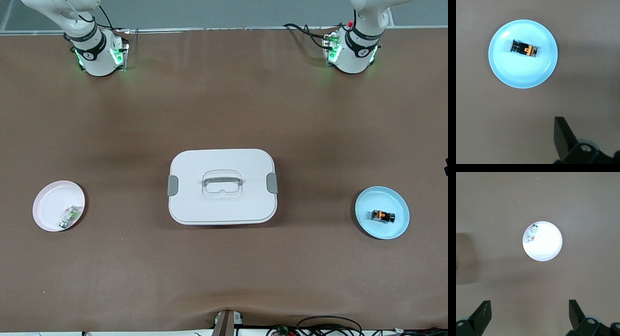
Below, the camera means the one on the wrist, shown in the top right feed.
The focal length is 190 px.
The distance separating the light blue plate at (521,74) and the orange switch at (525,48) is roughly 3 inches.
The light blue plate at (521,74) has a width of 7 inches.
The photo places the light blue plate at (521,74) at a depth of 21 inches.
